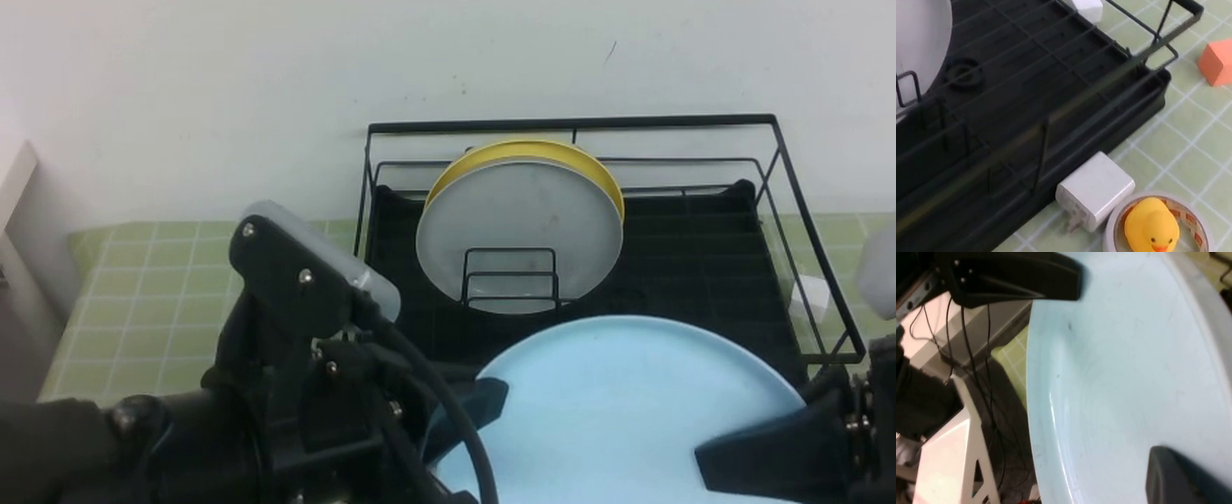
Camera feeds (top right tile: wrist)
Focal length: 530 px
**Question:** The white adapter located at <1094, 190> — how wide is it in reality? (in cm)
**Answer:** 5.9 centimetres

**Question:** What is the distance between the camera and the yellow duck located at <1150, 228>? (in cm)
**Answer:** 44.1 centimetres

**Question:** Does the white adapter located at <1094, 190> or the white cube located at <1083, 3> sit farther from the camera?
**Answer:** the white cube

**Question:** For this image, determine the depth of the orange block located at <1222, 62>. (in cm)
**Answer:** 59.8 centimetres

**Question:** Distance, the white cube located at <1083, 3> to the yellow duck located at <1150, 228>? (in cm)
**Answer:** 31.1 centimetres

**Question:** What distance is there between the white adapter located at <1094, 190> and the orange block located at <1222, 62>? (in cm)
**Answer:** 23.2 centimetres

